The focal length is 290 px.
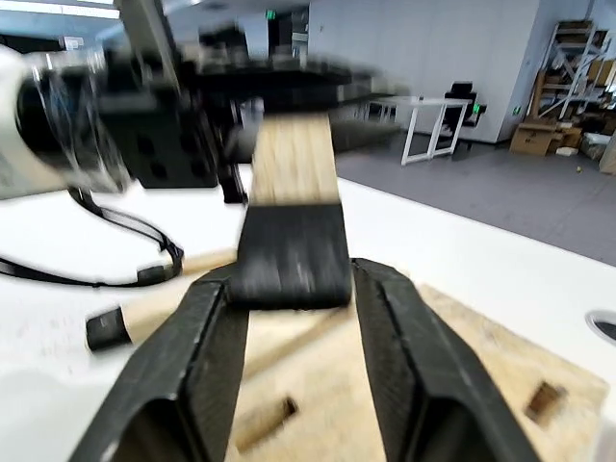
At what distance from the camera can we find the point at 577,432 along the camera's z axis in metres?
0.160

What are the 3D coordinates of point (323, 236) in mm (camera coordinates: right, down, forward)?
(5, -3, 79)

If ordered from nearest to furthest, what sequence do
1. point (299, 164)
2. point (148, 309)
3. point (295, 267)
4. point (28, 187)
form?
1. point (295, 267)
2. point (299, 164)
3. point (28, 187)
4. point (148, 309)

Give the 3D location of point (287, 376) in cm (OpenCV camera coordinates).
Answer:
(-1.2, 8.1, 18.5)

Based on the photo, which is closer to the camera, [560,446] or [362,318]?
[362,318]

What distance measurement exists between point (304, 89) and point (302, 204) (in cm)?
5.7

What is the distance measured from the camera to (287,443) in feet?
0.496

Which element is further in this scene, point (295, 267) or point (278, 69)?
point (278, 69)

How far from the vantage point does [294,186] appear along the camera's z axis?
0.306 ft

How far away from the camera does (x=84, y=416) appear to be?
0.611 feet

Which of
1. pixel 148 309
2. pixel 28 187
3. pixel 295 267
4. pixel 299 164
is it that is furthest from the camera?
pixel 148 309

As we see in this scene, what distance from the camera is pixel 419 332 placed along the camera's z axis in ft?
0.207

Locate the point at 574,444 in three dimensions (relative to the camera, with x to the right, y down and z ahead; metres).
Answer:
(0.146, 0.107, 0.155)

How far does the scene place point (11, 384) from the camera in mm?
202

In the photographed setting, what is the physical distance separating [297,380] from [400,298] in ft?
0.435

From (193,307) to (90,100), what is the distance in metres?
0.109

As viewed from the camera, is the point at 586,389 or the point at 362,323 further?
the point at 586,389

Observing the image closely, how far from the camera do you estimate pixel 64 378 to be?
0.209 meters

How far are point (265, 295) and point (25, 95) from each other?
14.6 cm

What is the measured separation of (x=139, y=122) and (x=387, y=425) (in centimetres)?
13.4

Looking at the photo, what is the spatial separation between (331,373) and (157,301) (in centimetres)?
15.6

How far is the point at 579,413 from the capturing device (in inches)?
6.73

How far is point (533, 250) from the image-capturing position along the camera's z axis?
0.384 m
